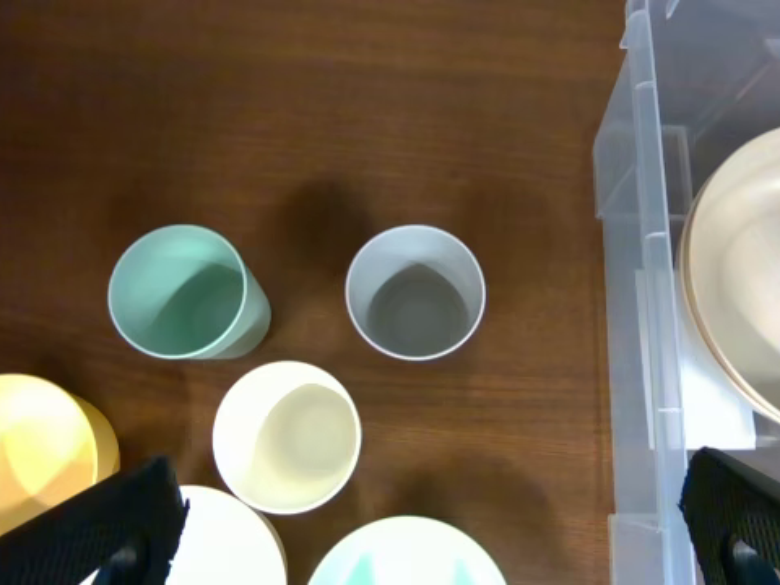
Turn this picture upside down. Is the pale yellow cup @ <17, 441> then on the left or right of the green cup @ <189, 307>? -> right
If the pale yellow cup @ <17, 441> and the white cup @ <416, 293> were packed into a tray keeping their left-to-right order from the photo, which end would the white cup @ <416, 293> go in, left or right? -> right
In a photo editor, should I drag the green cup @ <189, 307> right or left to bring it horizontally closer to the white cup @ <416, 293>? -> right
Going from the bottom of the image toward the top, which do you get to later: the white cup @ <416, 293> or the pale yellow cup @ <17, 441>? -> the white cup
